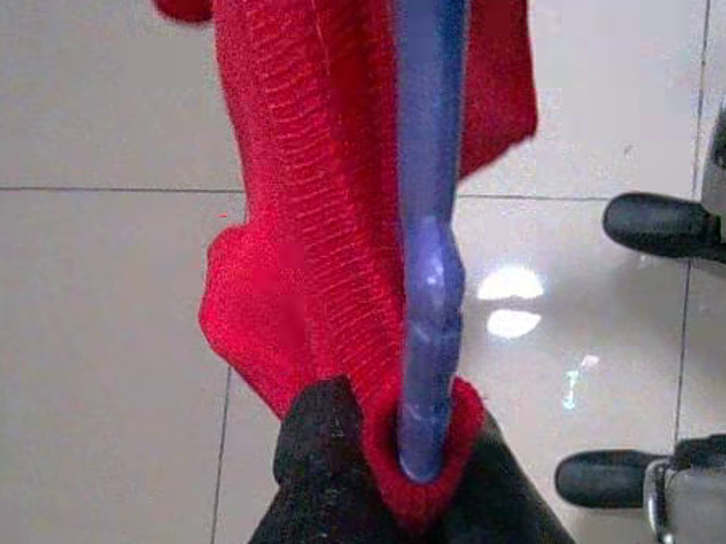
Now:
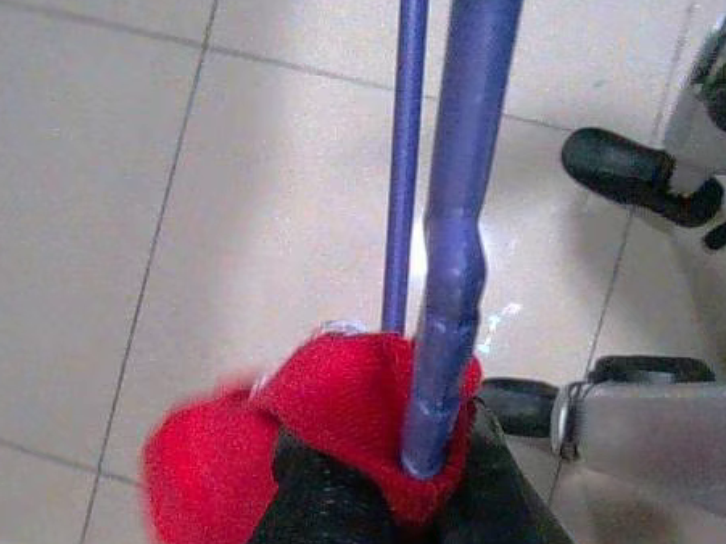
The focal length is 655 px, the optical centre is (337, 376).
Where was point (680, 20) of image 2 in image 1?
[695, 73]
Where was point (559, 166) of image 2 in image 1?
[604, 234]
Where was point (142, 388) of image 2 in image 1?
[237, 513]
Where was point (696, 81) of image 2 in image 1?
[718, 152]
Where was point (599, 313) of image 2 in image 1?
[676, 369]
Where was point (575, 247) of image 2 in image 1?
[636, 309]
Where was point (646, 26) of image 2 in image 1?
[662, 86]
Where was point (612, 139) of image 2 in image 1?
[652, 200]
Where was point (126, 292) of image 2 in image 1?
[209, 424]
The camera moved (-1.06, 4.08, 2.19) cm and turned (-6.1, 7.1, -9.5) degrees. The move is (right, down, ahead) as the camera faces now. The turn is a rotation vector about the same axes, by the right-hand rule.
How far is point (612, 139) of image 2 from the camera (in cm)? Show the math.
Same point in image 1: (652, 200)
Lens distortion: small
With the camera's turn undone = (652, 200) rotated by (6.1, -7.1, 9.5) degrees = (594, 182)
Disparity in y = 182 - 139 = 43 px
Pixels from centre = 182 - 376 = -194 px
Depth = (focal length × move down - pixels from centre × move ahead) / disparity = (655 × 4.08 - (-194) × 2.19) / 43 = (2672.4 - (-424.86)) / 43 = 3097.26 / 43 = 72.0 cm
